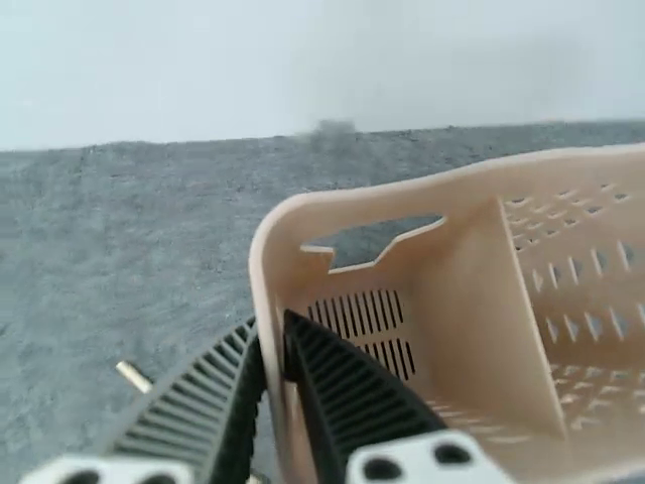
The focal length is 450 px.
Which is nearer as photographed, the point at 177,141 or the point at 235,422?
the point at 235,422

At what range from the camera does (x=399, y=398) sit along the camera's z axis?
0.09 meters

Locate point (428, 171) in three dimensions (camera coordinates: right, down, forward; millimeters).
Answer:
(72, -48, 304)

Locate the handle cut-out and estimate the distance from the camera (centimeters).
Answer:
(373, 237), 28.4 centimeters

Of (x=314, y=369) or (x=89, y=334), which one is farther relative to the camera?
(x=89, y=334)

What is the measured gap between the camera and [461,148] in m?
0.31

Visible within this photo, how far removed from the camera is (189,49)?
1.081ft

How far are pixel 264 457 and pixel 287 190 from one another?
157mm

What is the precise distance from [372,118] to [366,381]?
9.98 inches

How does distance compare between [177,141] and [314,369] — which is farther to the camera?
[177,141]

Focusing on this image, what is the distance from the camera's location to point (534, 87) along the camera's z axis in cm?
33.2

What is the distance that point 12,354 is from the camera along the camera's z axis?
0.25 m

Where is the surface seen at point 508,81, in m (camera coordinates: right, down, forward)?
(0.135, -0.118, 0.331)

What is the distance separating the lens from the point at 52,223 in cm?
28.1

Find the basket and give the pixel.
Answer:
[475,252]

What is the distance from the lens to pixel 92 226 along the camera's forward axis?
0.28 metres

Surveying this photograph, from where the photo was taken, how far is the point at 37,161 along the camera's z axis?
0.30m

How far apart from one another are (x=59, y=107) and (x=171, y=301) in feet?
0.54

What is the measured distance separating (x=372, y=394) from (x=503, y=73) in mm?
312
